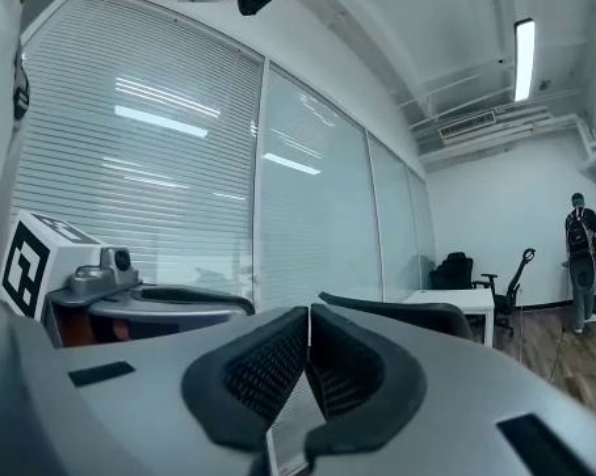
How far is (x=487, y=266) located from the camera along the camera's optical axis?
2.358m

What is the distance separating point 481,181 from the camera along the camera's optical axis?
2.447 m

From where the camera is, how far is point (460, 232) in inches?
106.73

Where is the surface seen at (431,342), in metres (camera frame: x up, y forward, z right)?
(-0.042, 0.063, 0.049)

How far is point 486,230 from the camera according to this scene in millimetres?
2400

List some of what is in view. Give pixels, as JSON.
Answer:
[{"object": "white desk", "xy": [457, 299]}]

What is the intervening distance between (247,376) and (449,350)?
0.240ft

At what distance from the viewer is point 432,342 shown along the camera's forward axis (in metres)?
0.063

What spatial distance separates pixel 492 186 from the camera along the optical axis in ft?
7.549

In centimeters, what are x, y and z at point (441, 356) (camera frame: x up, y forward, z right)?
(-4.3, 5.5, 4.8)

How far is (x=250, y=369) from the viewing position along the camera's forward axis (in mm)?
68

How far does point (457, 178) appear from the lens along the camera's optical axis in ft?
9.005
